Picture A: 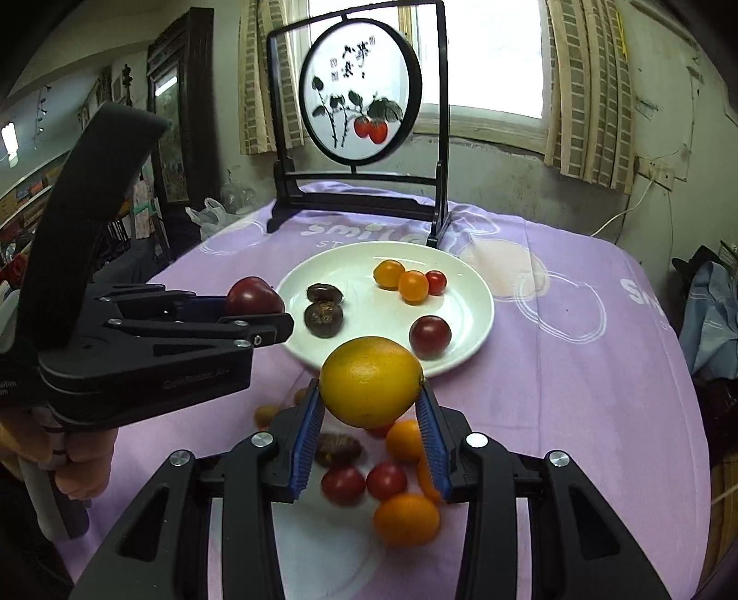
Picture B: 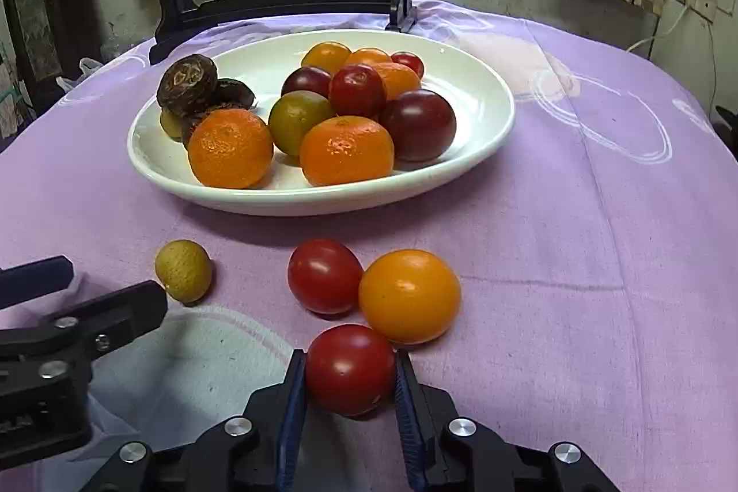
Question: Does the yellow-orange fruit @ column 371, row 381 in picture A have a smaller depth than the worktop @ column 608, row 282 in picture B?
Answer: yes

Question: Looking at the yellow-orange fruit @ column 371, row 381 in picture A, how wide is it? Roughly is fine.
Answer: 39 mm

